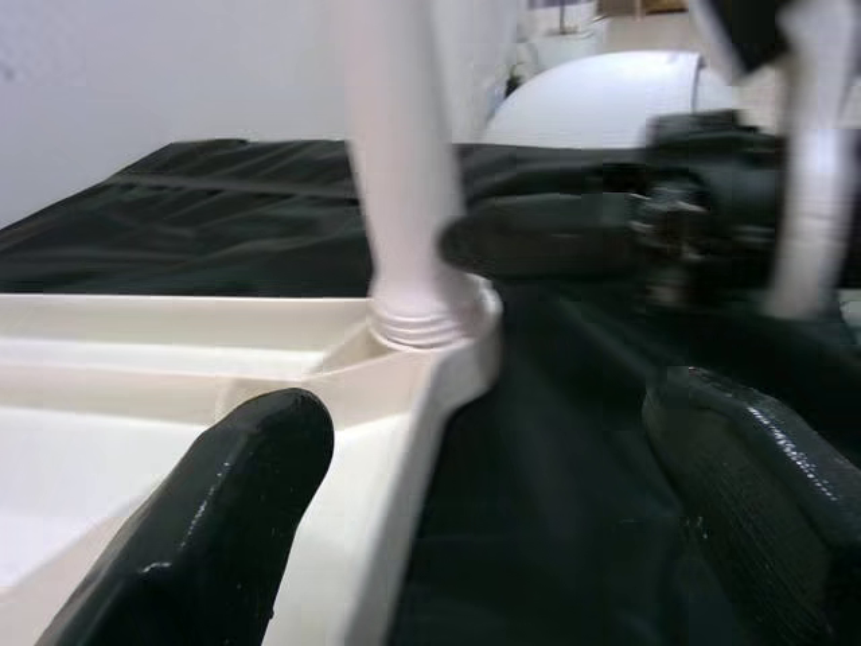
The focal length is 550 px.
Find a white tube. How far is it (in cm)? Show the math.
Position in the image: (425, 303)
Edges: (356, 177), (455, 164)
Size in the image = sqrt((455 - 356)^2 + (177 - 164)^2) = 100 px
Actual size: about 3.6 cm
Distance = focal length * actual size / size in the image = 550 * 3.6 / 100 = 19.8 cm
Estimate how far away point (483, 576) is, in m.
0.168
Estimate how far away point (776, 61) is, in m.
0.148
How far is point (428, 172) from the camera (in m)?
0.192
